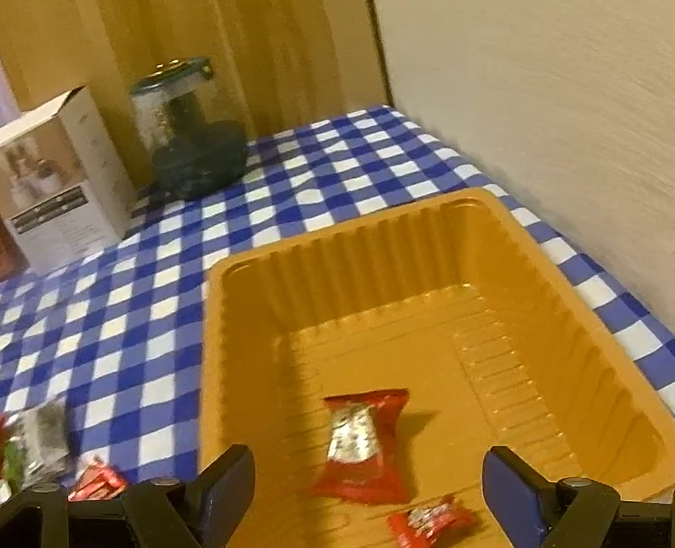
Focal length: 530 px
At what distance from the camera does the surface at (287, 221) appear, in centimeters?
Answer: About 56.7 cm from the camera.
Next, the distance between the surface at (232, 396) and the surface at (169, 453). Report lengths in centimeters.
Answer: They're about 9.3 cm apart.
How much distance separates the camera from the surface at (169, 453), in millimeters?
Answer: Depth: 349 mm.
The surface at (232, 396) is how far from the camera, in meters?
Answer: About 0.300 m.
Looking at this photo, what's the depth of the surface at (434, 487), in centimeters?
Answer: I'd say 27.9 cm.
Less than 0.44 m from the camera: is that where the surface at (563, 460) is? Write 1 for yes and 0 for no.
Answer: 1
